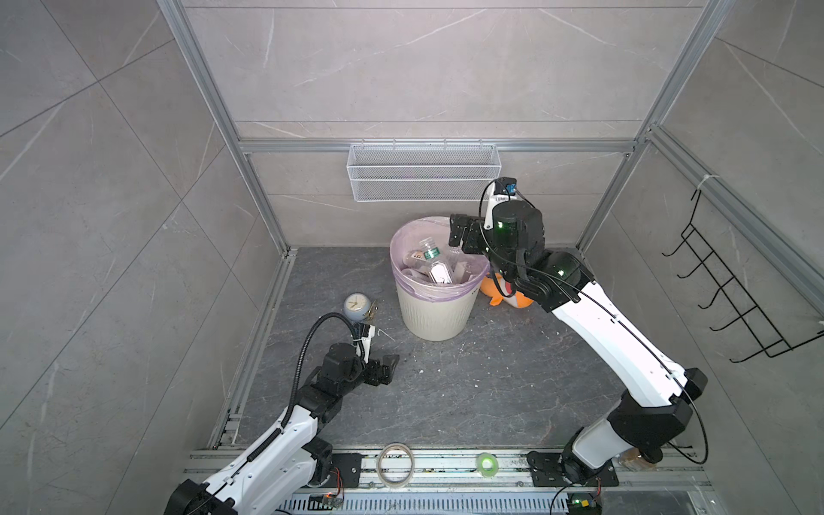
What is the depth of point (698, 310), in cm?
72.6
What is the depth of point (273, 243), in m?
1.21
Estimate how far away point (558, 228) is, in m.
1.21
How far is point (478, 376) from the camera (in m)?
0.91
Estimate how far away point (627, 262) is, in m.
0.96
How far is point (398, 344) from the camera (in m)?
0.97
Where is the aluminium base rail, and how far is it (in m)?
(354, 482), 0.734 m
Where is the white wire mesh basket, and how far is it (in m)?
(383, 177), 0.952 m
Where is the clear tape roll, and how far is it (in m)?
(390, 445), 0.773 m
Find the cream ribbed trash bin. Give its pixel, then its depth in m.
(450, 317), 0.852 m
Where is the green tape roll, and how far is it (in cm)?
(487, 464), 76.8 cm
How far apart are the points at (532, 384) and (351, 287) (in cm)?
65.8
